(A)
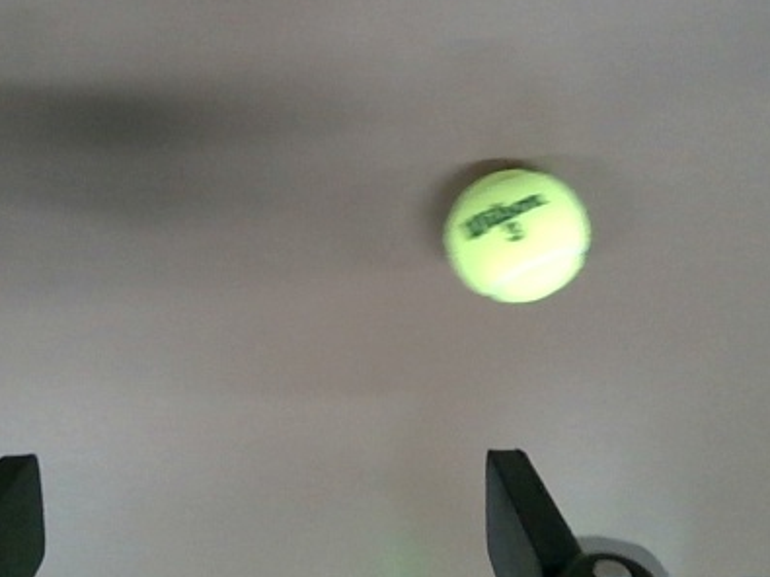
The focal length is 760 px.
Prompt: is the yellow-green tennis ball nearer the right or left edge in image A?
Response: right

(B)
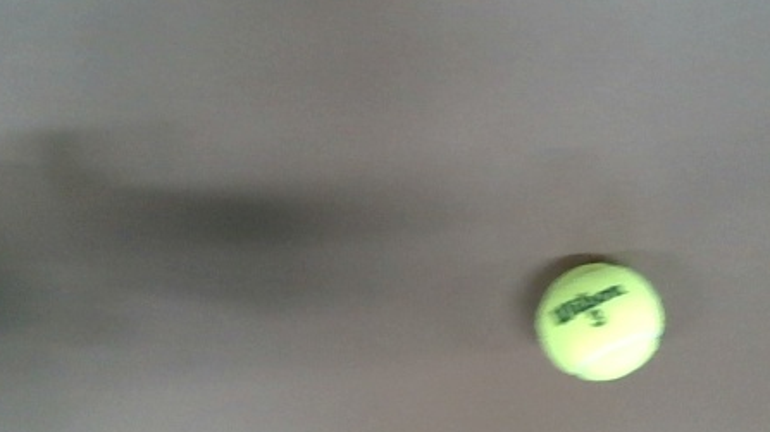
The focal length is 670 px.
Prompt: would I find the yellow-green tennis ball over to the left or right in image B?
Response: right

